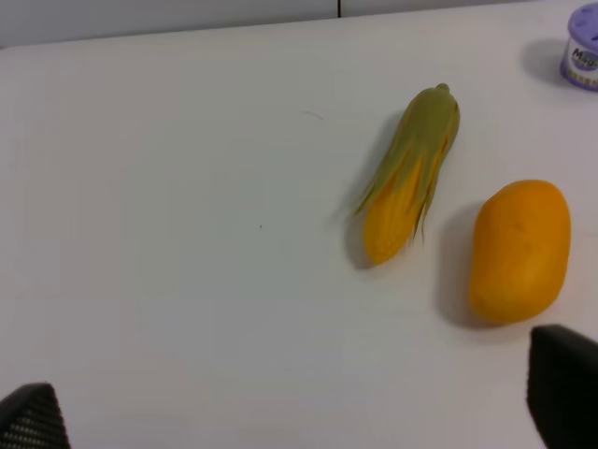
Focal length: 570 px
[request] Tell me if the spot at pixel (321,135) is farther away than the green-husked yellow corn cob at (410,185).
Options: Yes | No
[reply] Yes
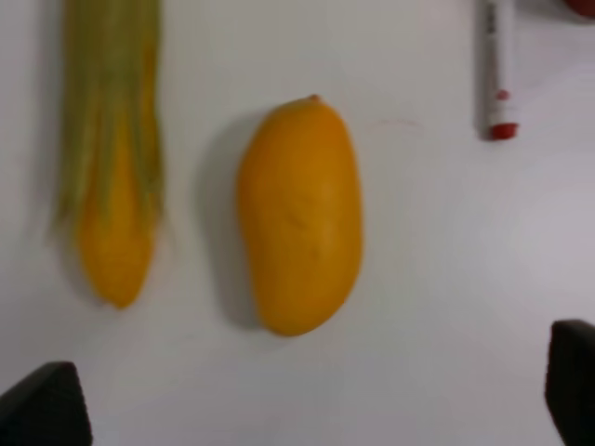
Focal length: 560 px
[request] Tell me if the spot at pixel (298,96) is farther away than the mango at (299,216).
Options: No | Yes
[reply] Yes
